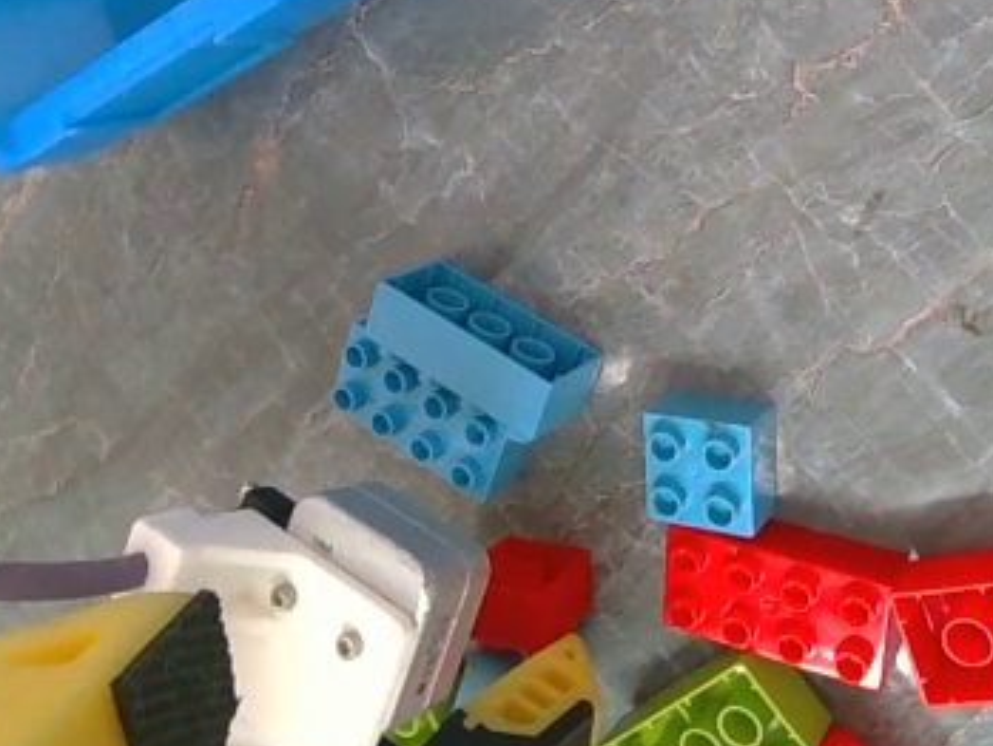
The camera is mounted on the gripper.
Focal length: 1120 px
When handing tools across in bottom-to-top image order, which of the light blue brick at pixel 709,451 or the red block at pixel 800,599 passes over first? the red block
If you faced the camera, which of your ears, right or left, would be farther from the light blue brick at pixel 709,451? right
